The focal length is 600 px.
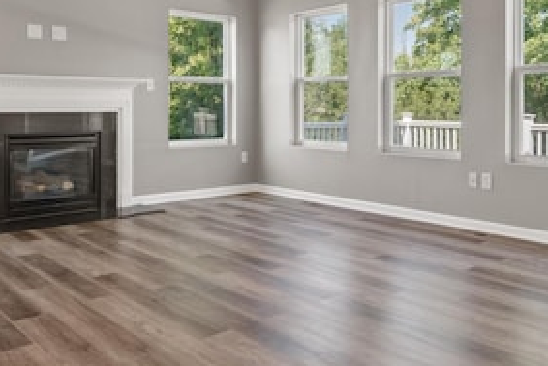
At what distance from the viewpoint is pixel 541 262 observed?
13.1ft

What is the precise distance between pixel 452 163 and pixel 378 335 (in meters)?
2.69

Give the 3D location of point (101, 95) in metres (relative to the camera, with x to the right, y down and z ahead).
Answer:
(-1.65, -0.86, 5.70)

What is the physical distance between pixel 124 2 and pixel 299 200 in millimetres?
2744

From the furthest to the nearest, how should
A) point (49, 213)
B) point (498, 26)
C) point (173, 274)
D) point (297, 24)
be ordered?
point (297, 24) > point (49, 213) > point (498, 26) > point (173, 274)

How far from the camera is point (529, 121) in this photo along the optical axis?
4.63 meters

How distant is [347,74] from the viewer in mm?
5985

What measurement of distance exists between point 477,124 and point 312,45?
2287mm

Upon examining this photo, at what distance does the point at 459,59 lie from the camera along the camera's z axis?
4.99 m

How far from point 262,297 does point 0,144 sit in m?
3.11

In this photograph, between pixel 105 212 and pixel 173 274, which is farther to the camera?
pixel 105 212

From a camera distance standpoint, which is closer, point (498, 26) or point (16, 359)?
point (16, 359)

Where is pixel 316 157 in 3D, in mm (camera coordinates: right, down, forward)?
(463, -292, 6388)

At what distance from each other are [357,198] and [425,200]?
819 millimetres

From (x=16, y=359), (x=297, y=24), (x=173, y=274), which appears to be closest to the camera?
(x=16, y=359)

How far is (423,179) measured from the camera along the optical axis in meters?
5.33

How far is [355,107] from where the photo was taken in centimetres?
591

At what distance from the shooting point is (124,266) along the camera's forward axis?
13.1 feet

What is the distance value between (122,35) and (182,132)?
1.24 m

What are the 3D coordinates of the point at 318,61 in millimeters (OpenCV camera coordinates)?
(493, -1352, 6401)

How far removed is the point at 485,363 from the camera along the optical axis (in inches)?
97.8

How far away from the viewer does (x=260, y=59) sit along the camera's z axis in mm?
6975

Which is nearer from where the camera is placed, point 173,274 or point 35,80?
point 173,274
